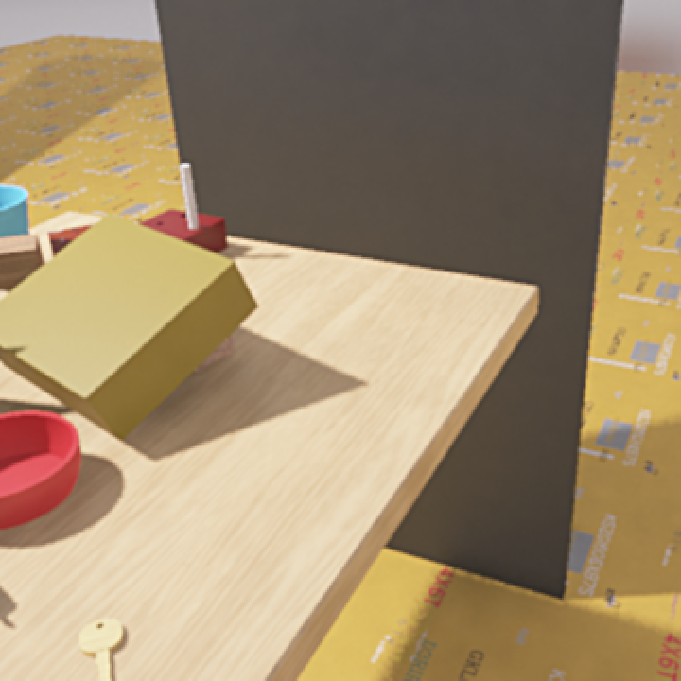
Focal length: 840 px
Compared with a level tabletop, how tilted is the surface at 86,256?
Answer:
21 deg.
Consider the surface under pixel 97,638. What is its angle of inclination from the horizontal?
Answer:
1 deg.
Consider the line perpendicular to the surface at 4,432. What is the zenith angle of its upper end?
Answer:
80 deg.
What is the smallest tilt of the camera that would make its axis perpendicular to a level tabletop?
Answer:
61 deg.
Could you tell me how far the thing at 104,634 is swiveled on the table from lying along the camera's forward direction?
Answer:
14 deg.
